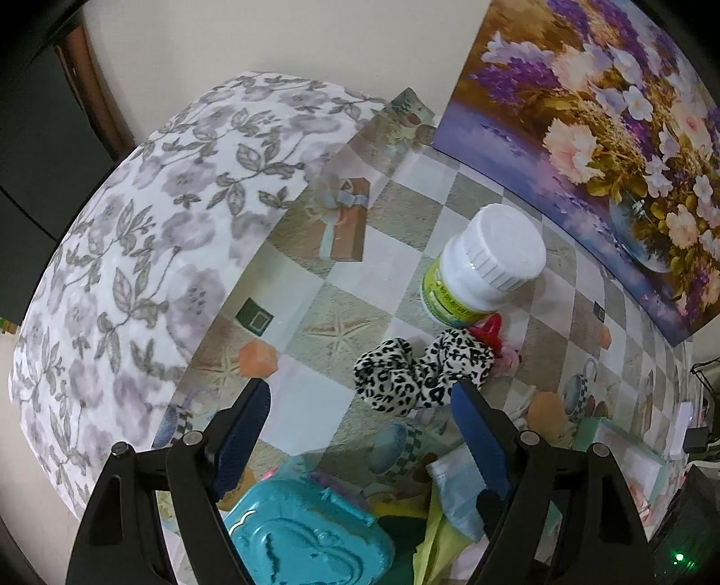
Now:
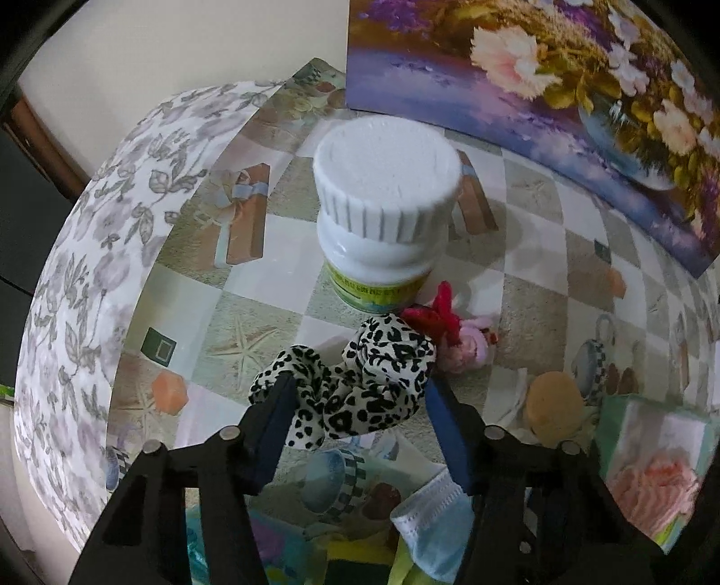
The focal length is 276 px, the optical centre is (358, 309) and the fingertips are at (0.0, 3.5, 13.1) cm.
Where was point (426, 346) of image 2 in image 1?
[488, 353]
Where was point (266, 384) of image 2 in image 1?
[380, 362]
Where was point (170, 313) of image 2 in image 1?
[271, 289]
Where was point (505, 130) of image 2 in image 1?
[550, 202]
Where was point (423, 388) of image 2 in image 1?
[484, 380]
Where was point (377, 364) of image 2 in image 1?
[459, 360]
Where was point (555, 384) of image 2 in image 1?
[551, 401]
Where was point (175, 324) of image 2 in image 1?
[275, 300]
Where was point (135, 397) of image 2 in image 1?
[218, 360]
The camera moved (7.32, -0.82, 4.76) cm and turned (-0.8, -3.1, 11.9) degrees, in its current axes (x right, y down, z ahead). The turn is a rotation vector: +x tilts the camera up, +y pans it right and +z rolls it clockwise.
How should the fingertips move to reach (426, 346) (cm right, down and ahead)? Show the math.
Match in image 1: (488, 353)
Lens distortion: too large to triangulate
Estimated depth ~ 12.2 cm
Right of the camera = (x - centre x) * depth / focal length = (426 - 358) * 12.2 / 276 = 3.0 cm
Down from the camera = (y - centre y) * depth / focal length = (346 - 309) * 12.2 / 276 = 1.6 cm
From the fingertips = (right, down, depth) - fingertips = (3.0, 1.6, 12.2) - (0.0, 3.5, 13.1) = (3.0, -1.9, -0.9) cm
Would the fingertips close on that exact spot? no
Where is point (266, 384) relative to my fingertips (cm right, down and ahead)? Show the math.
Match in image 1: (380, 362)
Lens distortion: small
With the camera's turn undone = (380, 362) rotated by (0.8, 3.1, -11.9) degrees = (405, 351)
Disparity in x = 405 - 266 = 139 px
Pixels from centre = 405 - 358 = 47 px
Depth = (focal length * move right - pixels from centre * move ahead) / disparity = (276 * 7.32 - 47 * 4.76) / 139 = (2020.32 - 223.72) / 139 = 1796.6 / 139 = 12.9 cm
Right of the camera ~ -4.6 cm
Down from the camera ~ 3.7 cm
From the fingertips = (right, down, depth) - fingertips = (-4.6, 3.7, 12.9) - (0.0, 3.5, 13.1) = (-4.6, 0.2, -0.2) cm
Would the fingertips close on that exact spot? maybe
